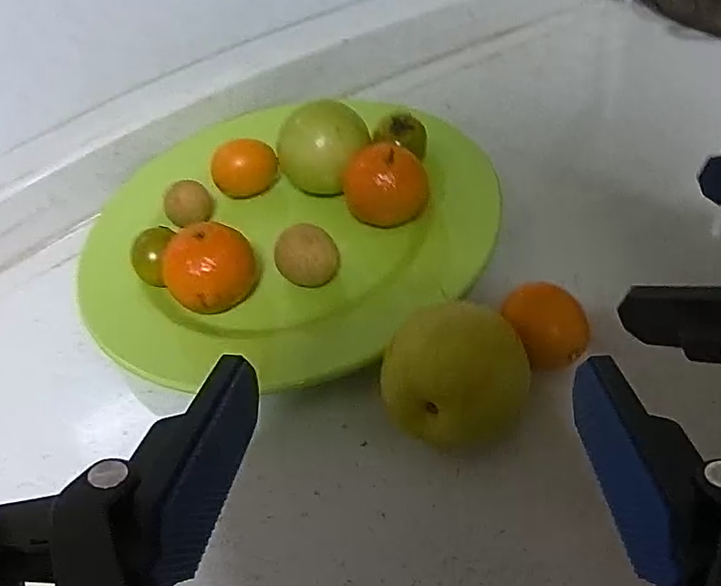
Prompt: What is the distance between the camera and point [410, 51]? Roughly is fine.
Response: ~0.40 m

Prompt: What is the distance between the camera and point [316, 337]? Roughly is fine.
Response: ~0.22 m

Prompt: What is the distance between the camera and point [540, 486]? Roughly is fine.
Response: ~0.18 m

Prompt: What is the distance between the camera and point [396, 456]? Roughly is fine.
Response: ~0.19 m

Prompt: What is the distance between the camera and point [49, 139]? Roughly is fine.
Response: ~0.30 m

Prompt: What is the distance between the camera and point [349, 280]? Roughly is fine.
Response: ~0.25 m

